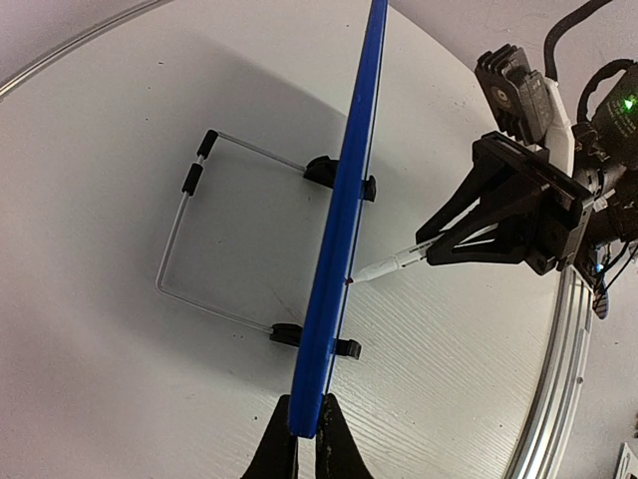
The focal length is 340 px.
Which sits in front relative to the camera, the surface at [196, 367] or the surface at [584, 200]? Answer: The closer one is the surface at [584, 200].
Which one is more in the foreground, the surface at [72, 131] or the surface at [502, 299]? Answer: The surface at [72, 131] is in front.
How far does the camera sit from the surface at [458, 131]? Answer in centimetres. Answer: I'd estimate 45.9 centimetres.
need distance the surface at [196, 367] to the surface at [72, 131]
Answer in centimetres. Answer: I'd say 24.8 centimetres.
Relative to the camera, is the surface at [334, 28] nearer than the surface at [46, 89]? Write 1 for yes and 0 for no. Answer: 0
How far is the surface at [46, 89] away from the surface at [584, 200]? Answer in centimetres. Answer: Roughly 48.5 centimetres.
